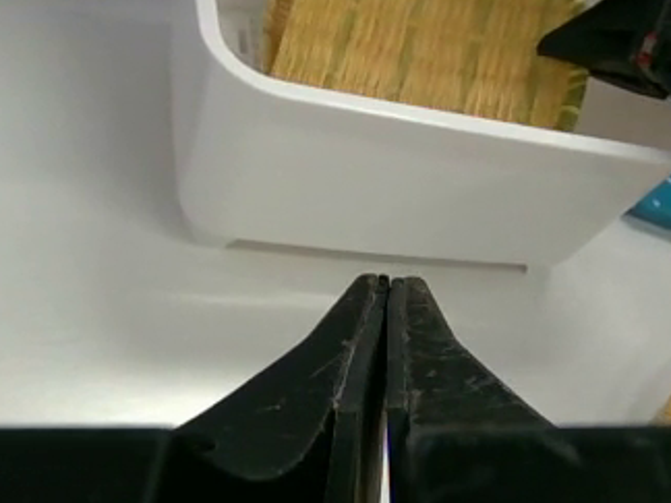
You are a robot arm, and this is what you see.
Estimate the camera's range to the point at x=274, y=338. ~50.3 cm
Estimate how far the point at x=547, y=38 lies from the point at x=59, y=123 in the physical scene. ~32.3 cm
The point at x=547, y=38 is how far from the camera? ~51.3 cm
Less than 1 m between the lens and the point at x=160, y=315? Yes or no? Yes
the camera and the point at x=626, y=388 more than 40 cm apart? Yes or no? Yes
